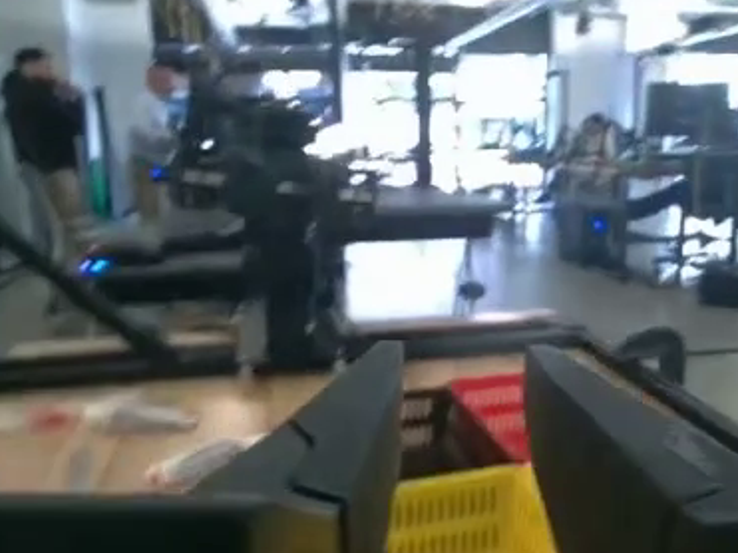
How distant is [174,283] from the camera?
3.481 ft

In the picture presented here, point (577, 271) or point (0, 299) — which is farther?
point (577, 271)

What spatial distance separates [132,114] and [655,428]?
14.059 feet

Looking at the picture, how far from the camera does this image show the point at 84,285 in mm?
732

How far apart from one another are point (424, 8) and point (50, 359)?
3.993m

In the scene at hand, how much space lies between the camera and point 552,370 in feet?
0.306

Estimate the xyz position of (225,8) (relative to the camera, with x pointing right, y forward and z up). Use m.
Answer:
(-0.878, 3.998, 1.655)

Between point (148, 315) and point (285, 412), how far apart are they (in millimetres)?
453

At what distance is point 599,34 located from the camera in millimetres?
4351

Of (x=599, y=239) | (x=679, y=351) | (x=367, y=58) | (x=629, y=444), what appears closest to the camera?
(x=629, y=444)

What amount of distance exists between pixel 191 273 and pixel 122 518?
1.058 meters

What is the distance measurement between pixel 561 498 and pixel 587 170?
4.751 meters

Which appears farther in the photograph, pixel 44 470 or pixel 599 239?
pixel 599 239

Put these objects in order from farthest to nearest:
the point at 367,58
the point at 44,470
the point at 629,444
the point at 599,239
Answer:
1. the point at 599,239
2. the point at 367,58
3. the point at 44,470
4. the point at 629,444

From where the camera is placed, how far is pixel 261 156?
581 mm

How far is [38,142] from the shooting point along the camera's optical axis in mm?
3736

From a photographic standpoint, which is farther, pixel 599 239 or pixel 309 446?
pixel 599 239

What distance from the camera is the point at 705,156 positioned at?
4290 mm

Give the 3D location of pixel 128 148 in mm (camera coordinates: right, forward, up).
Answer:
(-1449, 3994, 781)

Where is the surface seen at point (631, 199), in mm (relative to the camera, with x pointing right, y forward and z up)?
(1875, 4462, 546)

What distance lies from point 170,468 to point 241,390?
181 mm

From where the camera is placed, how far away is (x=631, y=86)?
4.378 m

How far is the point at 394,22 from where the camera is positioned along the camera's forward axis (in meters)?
4.211
